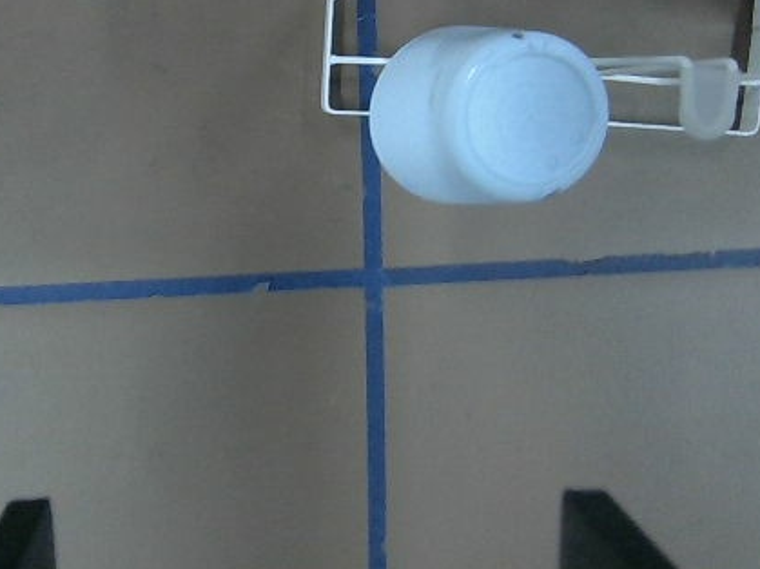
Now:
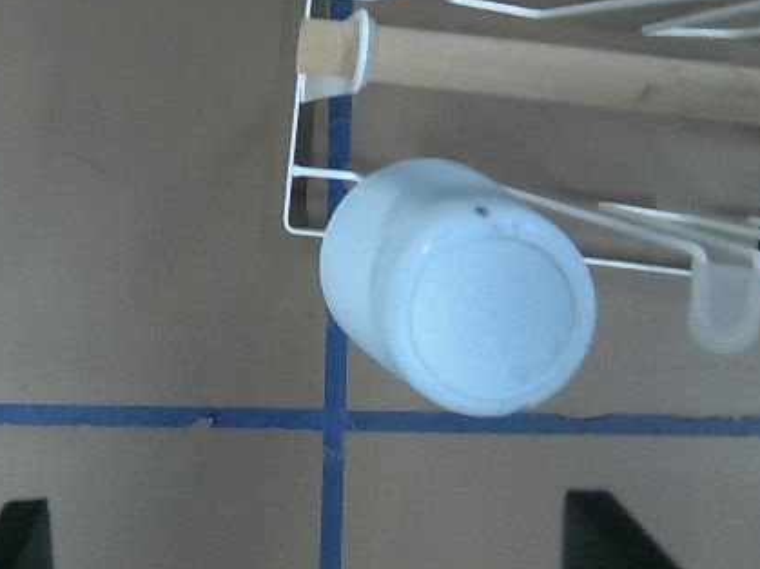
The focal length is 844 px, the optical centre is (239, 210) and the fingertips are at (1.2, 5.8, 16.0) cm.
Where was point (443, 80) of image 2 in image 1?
out of view
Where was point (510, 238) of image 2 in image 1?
[541, 54]
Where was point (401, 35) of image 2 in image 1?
out of view
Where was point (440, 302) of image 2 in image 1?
[489, 110]
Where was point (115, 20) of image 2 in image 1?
out of view
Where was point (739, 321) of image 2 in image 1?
[718, 114]
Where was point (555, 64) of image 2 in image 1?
out of view
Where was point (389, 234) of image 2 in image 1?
[441, 66]
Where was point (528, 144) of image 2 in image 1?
[526, 24]
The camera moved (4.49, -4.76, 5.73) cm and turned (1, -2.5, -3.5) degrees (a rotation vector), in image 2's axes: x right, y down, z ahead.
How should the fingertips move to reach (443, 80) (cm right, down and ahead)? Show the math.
In image 1: out of view, so can't triangulate
Estimated depth ≈ 20.3 cm
Right of the camera = (x − centre x) × depth / focal length = (443 − 239) × 20.3 / 844 = 4.9 cm
Down from the camera = (y − centre y) × depth / focal length = (80 − 210) × 20.3 / 844 = -3.1 cm
Offset = (right, down, depth) − fingertips = (4.9, -3.1, 20.3) − (1.2, 5.8, 16.0) = (3.7, -8.9, 4.3) cm
Between the fingers? no
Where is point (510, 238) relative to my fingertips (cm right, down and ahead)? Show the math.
In image 1: (541, 54)
Lens distortion: small
With the camera's turn undone = (541, 54) rotated by (-1, 2.5, 3.5) degrees = (591, 87)
Shift in y = 87 − 238 = -151 px
Pixels from centre = 87 − 210 = -123 px
Depth = (focal length × move down − pixels from centre × move ahead) / shift = (844 × (-4.76) − (-123) × 5.73) / (-151) = (-4017.44 − (-704.79)) / (-151) = -3312.65 / (-151) = 21.9 cm
Right of the camera = (x − centre x) × depth / focal length = (510 − 239) × 21.9 / 844 = 7.0 cm
Down from the camera = (y − centre y) × depth / focal length = (238 − 210) × 21.9 / 844 = 0.7 cm
Offset = (right, down, depth) − fingertips = (7.0, 0.7, 21.9) − (1.2, 5.8, 16.0) = (5.8, -5.1, 5.9) cm
Between the fingers? no
